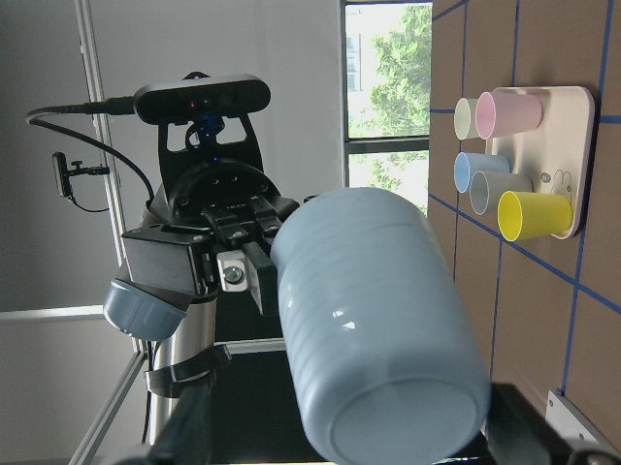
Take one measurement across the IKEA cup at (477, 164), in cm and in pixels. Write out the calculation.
Real span ≈ 9.1 cm
Edges: (454, 175), (500, 155)
Apparent span = sqrt((500 - 454)^2 + (175 - 155)^2) = 50 px
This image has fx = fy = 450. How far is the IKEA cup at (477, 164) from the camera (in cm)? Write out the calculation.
Depth = focal length * real span / apparent span = 450 * 9.1 / 50 = 81.9 cm
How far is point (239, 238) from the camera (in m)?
0.206
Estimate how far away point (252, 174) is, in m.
0.288
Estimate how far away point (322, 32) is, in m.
2.214
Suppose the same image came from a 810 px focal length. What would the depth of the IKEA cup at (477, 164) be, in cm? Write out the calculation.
Depth = focal length * real span / apparent span = 810 * 9.1 / 50 = 147.4 cm
